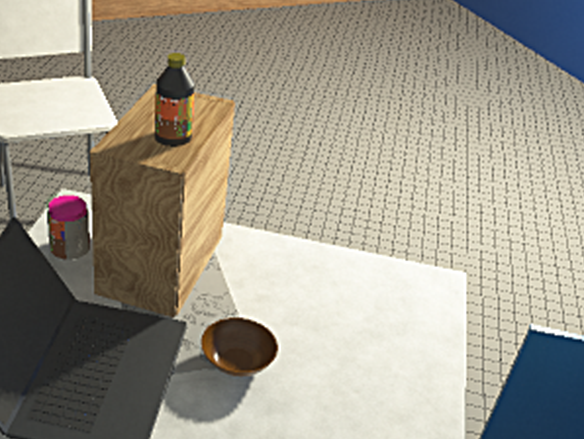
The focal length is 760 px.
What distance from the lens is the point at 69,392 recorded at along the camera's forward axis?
1.259m

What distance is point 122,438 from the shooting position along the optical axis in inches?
47.35

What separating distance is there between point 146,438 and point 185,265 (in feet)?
1.157

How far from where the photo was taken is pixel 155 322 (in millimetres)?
1432

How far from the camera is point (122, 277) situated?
4.734ft

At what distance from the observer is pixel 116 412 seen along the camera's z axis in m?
1.243

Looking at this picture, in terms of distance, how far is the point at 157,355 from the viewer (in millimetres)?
1362

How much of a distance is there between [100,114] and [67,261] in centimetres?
131.2

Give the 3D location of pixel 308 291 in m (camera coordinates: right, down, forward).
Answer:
(0.033, 0.148, 1.592)

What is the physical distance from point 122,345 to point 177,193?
0.307 m

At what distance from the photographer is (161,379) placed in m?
1.318

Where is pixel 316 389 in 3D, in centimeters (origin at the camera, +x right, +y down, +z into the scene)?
(4.3, 30.3, 137.4)

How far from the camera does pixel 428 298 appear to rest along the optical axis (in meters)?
1.624

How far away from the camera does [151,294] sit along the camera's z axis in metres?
1.448

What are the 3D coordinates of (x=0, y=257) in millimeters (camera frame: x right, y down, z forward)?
(-508, 66, 1282)

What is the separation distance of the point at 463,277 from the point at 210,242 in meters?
0.544
